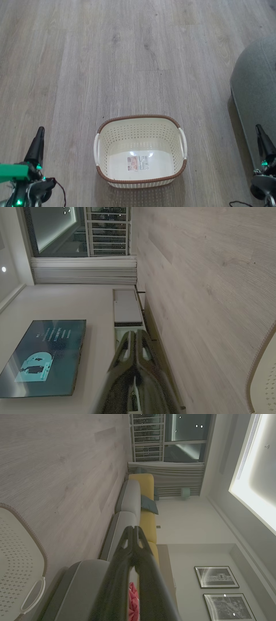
(1) In this picture, how far from the camera is pixel (114, 305)? Answer in a sentence.
Solution: Pixel (114, 305) sits 8.4 ft from the camera.
(2) What is the depth value of pixel (214, 385)? Answer in a sentence.
Solution: Pixel (214, 385) appears at a camera distance of 3.4 ft.
(3) From where this photo was taken, how far away is the low white cabinet at (126, 308)? Answer in a sentence.
Solution: The low white cabinet at (126, 308) has a depth from the camera of 8.1 ft.
(4) From this vantage point, how far off is pixel (258, 324)? Answer in a sentence.
Solution: Pixel (258, 324) has a depth from the camera of 2.3 ft.
